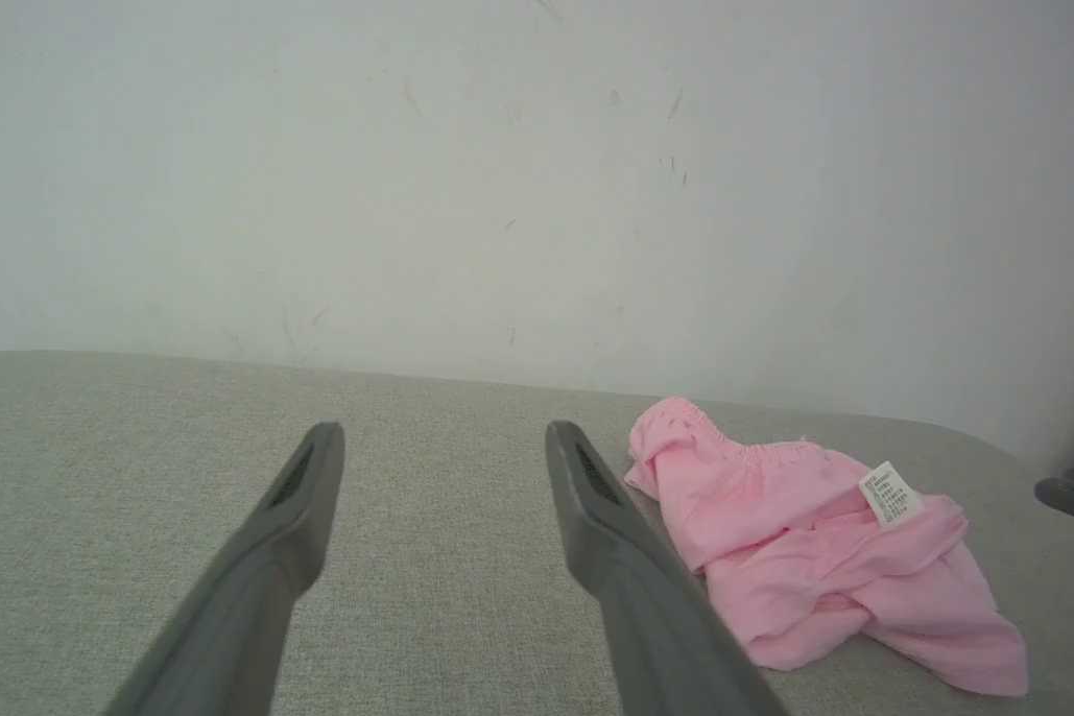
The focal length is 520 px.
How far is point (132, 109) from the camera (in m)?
0.49
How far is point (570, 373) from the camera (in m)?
0.67
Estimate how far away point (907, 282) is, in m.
0.66
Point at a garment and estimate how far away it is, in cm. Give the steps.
Position in the image: (800, 544)
Edge pixels: (792, 669), (861, 464)
Apparent size = √((861 - 792)² + (669 - 464)²) = 216 px
Actual size ≈ 10.7 cm
Distance from the camera = focal length · actual size / apparent size = 520 · 10.7 / 216 = 25.8 cm
